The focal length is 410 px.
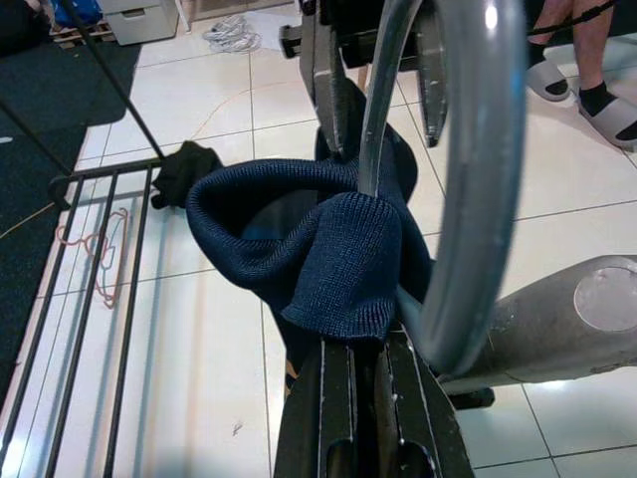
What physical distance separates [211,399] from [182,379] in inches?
3.55

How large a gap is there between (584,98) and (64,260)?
5.597 ft

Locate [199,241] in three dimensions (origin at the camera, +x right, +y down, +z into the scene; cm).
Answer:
(-3.5, 0.1, 11.5)

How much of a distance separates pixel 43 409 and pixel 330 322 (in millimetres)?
1142

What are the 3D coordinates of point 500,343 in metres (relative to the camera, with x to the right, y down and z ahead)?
(0.177, 0.104, 0.401)

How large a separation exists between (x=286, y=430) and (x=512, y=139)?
5.7cm

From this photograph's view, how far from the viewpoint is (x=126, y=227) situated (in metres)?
1.22

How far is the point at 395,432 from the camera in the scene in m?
0.07

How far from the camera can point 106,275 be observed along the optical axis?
1.13 m

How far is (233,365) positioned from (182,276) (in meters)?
0.31

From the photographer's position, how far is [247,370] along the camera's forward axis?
0.95m

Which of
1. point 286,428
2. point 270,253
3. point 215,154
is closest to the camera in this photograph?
point 286,428

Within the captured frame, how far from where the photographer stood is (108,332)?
1.04 meters

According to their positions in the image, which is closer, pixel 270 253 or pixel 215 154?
pixel 270 253

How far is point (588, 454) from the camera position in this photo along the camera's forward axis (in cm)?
79.0

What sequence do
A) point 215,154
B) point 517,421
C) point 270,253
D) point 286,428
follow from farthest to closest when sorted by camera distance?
point 215,154, point 517,421, point 270,253, point 286,428

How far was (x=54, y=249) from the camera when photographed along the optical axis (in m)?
1.19

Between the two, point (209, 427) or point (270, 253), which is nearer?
point (270, 253)

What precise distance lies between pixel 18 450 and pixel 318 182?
114.6 centimetres

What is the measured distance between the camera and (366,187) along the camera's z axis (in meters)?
0.11

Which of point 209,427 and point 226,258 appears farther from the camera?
point 209,427

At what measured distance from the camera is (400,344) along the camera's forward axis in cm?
8.1

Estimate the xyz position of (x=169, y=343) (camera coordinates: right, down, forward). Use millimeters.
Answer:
(-383, 261, 1010)
